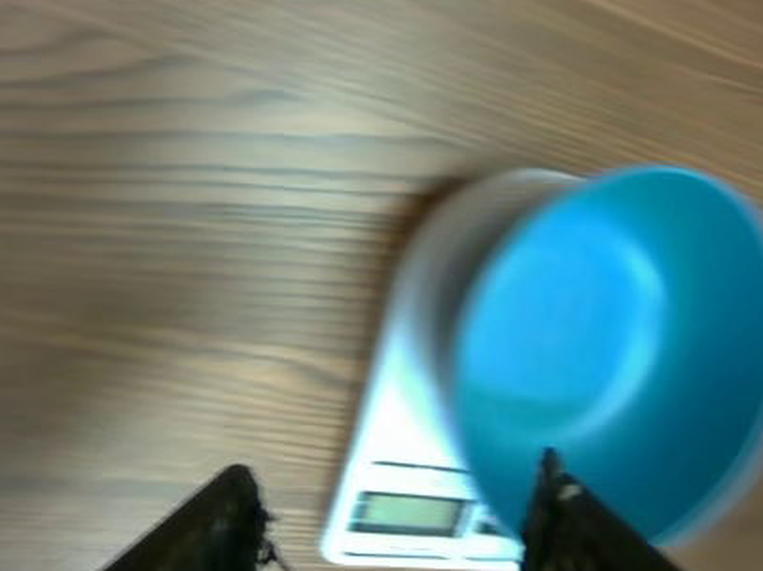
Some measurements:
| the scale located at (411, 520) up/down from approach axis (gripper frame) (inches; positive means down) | 7 |
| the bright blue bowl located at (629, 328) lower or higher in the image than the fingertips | higher |
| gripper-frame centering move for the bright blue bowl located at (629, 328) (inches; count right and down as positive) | [5, 4] |
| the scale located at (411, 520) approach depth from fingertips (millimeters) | 162 |
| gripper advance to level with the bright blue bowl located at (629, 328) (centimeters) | 21 |
